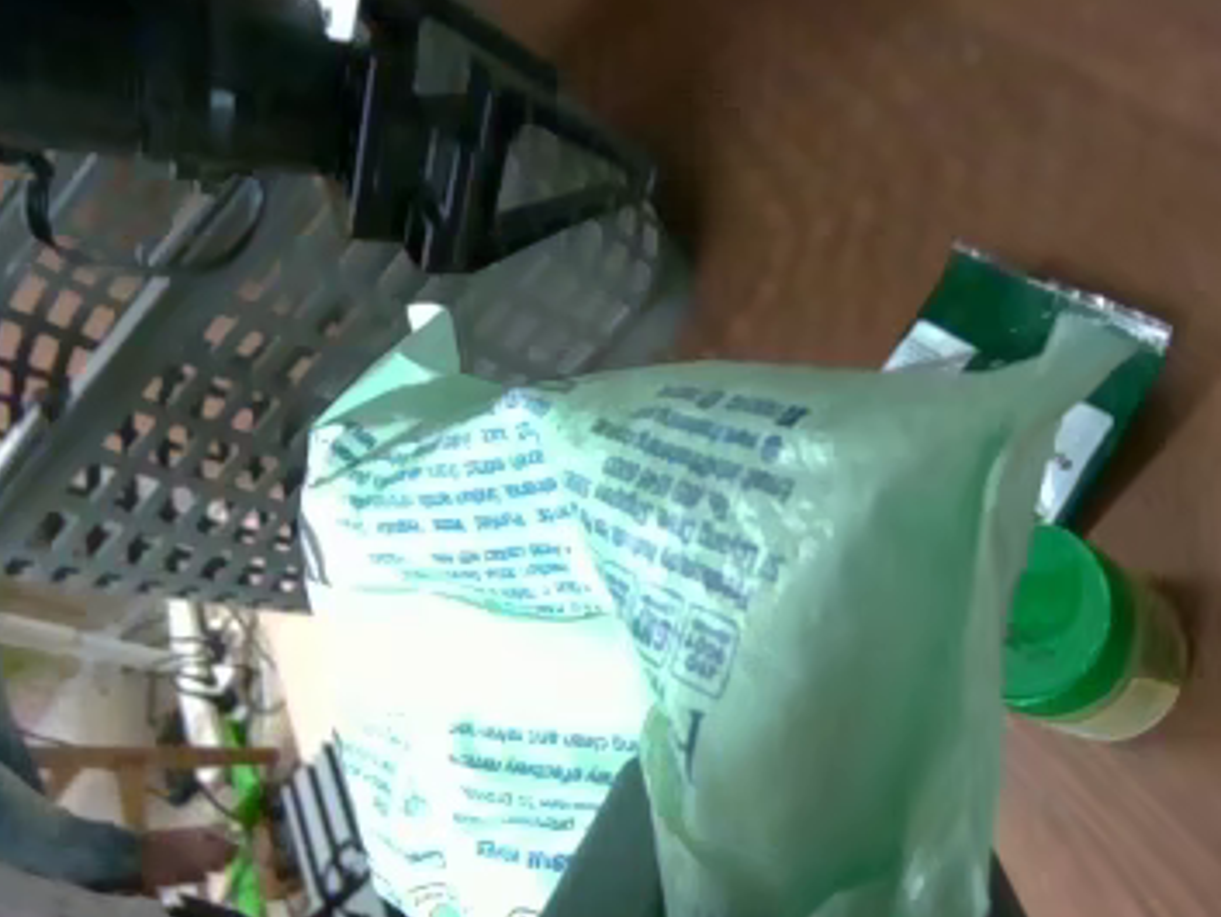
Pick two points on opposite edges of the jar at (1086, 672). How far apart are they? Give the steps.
True span ~ 5.9 cm
Opposite edges: (1067, 731), (1120, 571)
Apparent span = sqrt((1120 - 1067)**2 + (731 - 571)**2) = 169 px
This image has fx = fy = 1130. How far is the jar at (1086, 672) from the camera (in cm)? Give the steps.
Depth = focal length * true span / apparent span = 1130 * 5.9 / 169 = 39.4 cm
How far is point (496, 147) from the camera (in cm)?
34.4
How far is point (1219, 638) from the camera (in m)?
0.435
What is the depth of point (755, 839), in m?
0.065
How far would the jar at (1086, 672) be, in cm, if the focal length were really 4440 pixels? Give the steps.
Depth = focal length * true span / apparent span = 4440 * 5.9 / 169 = 155.0 cm
